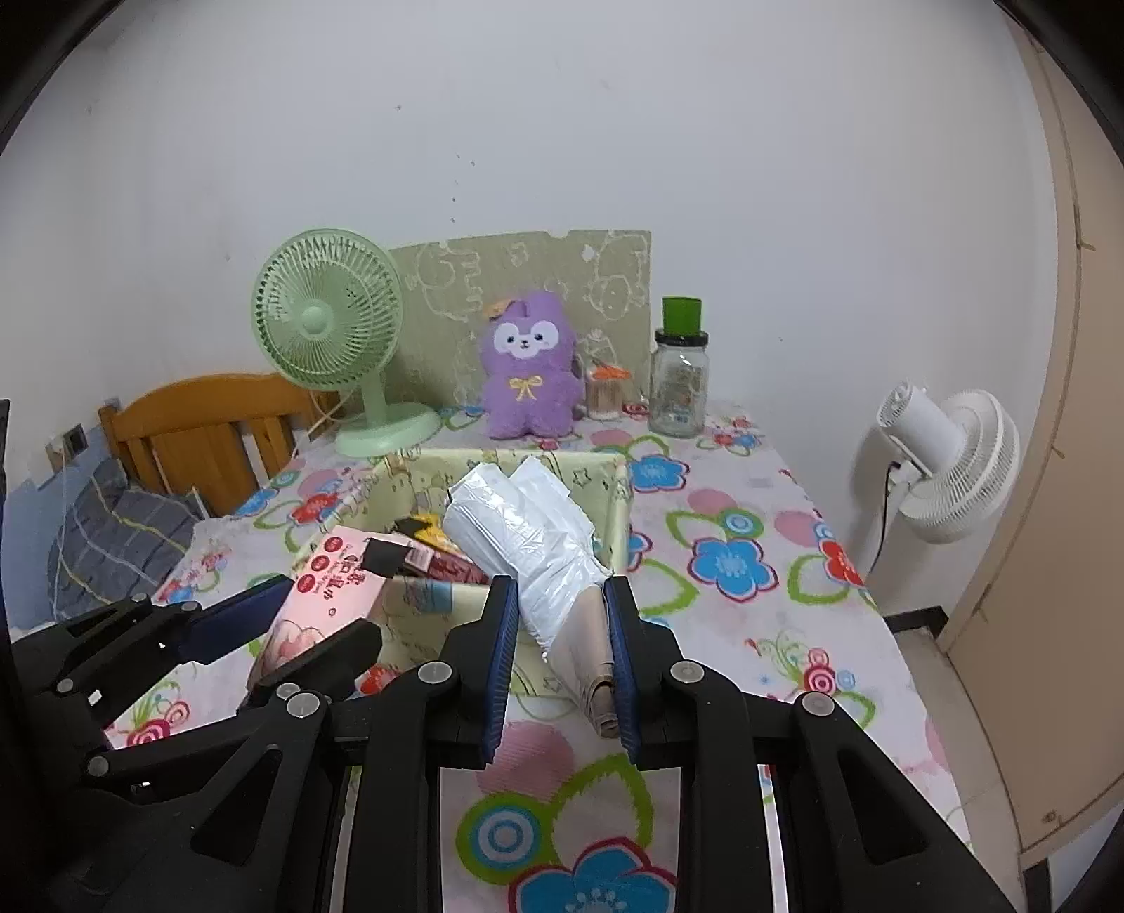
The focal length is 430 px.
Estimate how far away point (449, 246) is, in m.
0.592
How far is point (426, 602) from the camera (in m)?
0.211
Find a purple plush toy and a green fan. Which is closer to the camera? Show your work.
Purple plush toy: pixel (532, 391), depth ≈ 56.4 cm
Green fan: pixel (325, 293), depth ≈ 42.2 cm
Comparison: 42.2 < 56.4
Closer: green fan
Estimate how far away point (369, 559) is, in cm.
15.3
